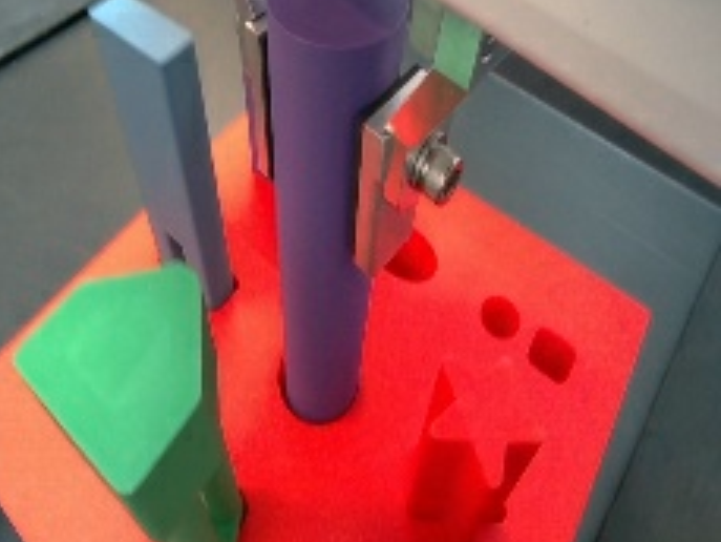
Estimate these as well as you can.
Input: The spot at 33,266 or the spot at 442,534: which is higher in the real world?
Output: spot at 442,534
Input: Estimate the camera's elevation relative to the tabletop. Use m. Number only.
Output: 0.239
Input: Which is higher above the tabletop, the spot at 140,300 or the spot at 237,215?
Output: spot at 140,300
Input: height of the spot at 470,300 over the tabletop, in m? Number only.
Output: 0.049
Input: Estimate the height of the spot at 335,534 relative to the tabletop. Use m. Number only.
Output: 0.050
